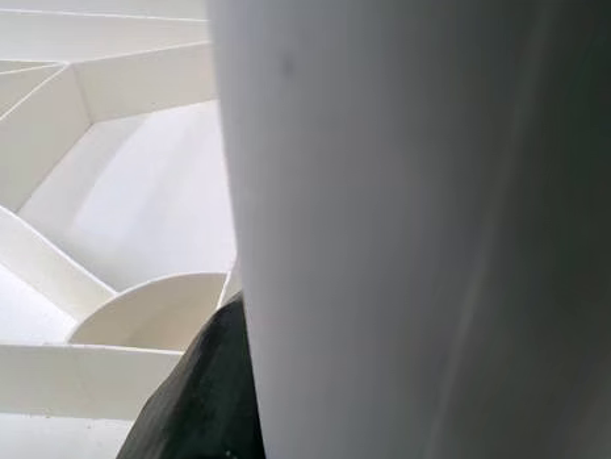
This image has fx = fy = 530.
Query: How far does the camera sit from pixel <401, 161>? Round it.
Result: 4 cm
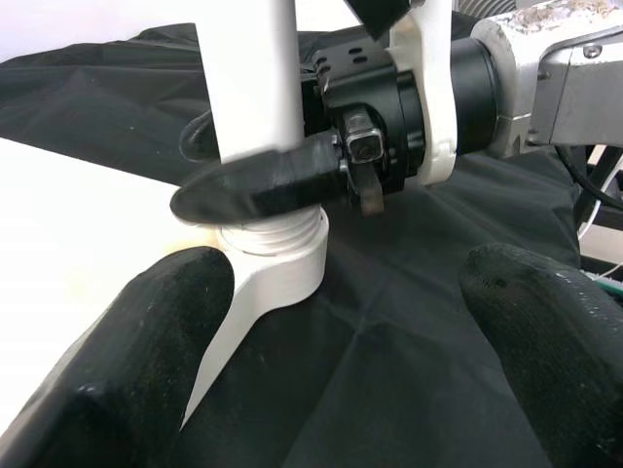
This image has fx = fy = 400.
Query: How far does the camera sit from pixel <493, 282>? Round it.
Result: 9 cm
